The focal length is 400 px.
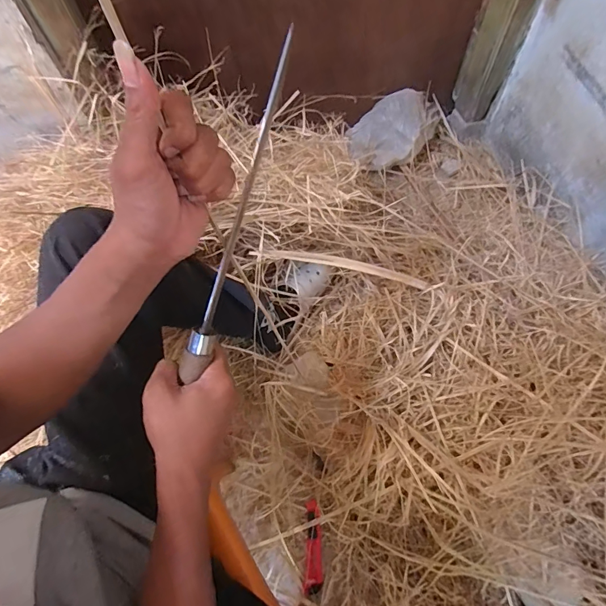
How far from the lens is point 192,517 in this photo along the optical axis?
33.5 centimetres

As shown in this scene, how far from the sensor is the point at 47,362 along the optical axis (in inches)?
12.93

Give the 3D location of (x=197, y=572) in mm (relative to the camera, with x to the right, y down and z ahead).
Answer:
(-87, 222, 328)

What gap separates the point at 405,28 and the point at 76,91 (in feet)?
2.357

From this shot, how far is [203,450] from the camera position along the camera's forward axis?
34.6 cm

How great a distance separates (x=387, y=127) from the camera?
96.6 cm

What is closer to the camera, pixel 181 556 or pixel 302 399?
pixel 181 556

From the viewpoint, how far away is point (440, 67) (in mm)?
992

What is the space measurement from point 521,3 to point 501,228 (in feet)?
1.493

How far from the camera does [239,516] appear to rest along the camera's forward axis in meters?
0.719

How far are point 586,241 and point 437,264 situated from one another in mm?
295

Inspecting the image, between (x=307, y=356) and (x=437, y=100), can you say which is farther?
(x=437, y=100)

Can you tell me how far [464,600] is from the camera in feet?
1.983

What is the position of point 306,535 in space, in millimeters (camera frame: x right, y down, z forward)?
(5, 395, 675)

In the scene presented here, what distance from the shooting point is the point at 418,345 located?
2.367ft

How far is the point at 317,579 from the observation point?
0.641 metres

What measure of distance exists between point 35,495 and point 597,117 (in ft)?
3.299

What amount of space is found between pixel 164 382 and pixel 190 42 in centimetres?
78.6

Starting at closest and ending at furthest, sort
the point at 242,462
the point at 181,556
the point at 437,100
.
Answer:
the point at 181,556
the point at 242,462
the point at 437,100

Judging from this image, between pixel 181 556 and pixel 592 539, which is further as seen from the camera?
pixel 592 539

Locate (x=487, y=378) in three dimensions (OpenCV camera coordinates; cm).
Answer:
(31.6, 12.9, 68.0)

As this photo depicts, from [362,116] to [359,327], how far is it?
55.0 cm

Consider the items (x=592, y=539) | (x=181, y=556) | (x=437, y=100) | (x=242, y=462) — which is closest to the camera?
(x=181, y=556)
